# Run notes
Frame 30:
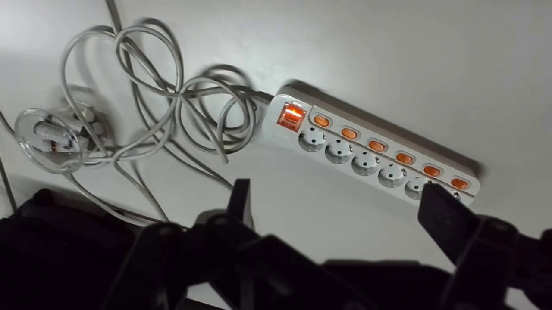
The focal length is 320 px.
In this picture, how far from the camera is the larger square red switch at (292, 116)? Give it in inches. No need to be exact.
17

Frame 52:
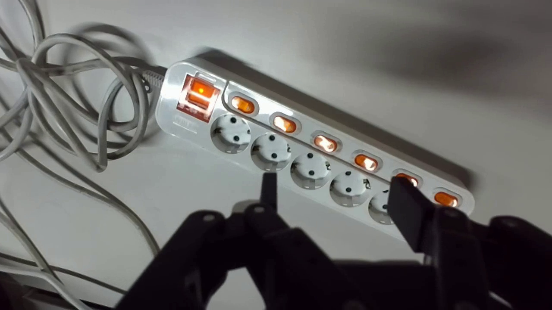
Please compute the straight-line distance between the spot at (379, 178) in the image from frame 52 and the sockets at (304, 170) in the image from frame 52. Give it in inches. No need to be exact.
3

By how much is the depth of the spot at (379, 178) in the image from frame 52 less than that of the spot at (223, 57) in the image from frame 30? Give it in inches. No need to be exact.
7

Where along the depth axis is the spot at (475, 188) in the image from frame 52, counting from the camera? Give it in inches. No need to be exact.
13

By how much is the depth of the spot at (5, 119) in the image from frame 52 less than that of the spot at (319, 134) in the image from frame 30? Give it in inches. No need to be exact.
5

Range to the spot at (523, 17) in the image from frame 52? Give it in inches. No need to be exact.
11

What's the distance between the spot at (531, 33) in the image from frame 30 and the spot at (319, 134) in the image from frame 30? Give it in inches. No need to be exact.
11

